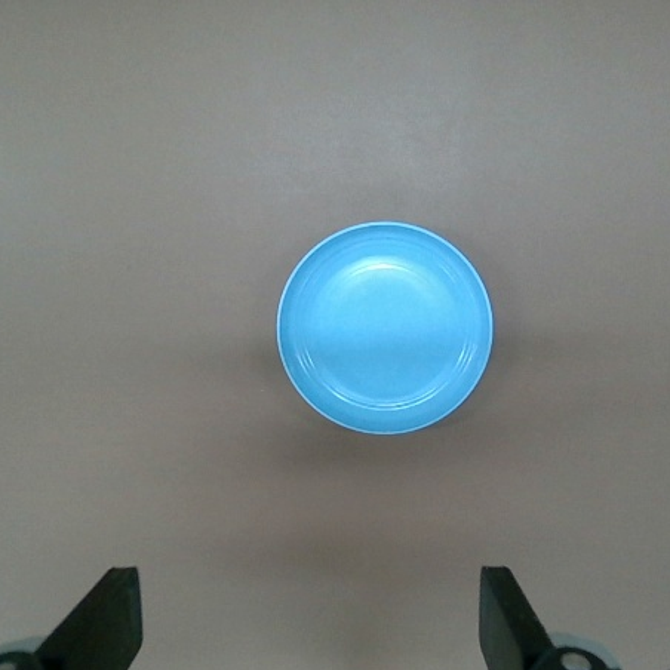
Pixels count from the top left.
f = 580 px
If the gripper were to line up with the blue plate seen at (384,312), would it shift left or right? Right.
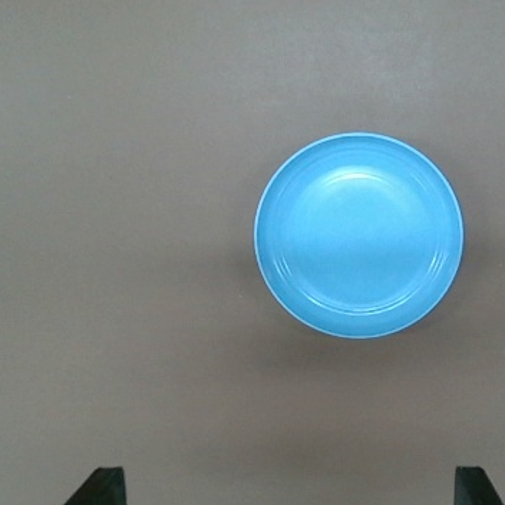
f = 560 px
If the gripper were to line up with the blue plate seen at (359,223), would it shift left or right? Right.
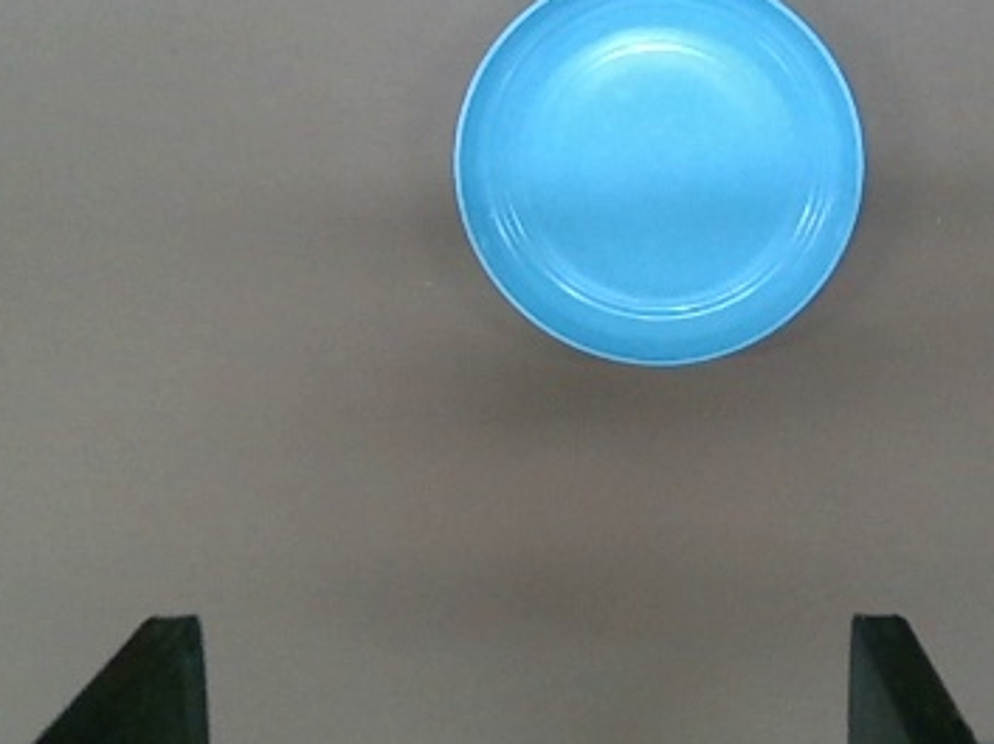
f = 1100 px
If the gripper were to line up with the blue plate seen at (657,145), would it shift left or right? Right.
